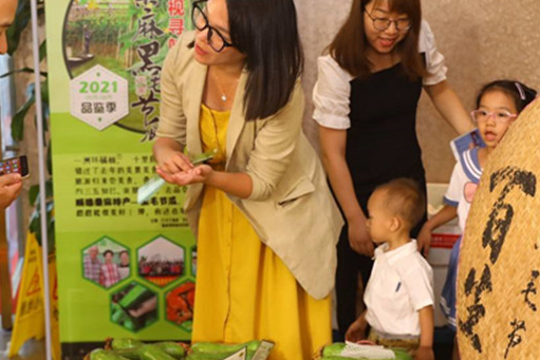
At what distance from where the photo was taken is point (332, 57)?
311 cm

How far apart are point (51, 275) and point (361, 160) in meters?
1.59

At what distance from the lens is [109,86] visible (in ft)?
12.0

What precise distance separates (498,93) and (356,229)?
0.64 meters

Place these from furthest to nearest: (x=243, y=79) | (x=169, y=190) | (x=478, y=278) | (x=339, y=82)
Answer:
(x=169, y=190)
(x=339, y=82)
(x=243, y=79)
(x=478, y=278)

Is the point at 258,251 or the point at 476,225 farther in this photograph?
the point at 258,251

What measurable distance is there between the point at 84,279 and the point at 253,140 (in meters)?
1.46

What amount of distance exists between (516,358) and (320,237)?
918 millimetres

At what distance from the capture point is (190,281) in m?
3.81

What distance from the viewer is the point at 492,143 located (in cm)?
286

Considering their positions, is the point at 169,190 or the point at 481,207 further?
the point at 169,190

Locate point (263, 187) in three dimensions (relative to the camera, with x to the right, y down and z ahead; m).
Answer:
(-0.02, 0.02, 2.59)

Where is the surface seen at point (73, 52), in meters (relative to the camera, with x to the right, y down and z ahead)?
(-0.77, -0.50, 3.62)

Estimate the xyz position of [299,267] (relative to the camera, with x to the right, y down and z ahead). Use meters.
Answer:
(0.08, 0.25, 2.68)

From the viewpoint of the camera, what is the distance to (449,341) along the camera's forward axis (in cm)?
320

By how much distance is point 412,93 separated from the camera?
3.20 metres

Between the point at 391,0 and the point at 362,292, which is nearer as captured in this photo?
the point at 391,0

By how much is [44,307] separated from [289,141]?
1873 mm

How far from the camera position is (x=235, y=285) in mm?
2760

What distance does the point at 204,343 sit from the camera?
8.50ft

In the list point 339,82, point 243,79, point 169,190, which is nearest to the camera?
point 243,79

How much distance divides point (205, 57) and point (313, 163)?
19.3 inches

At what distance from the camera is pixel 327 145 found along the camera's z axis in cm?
313
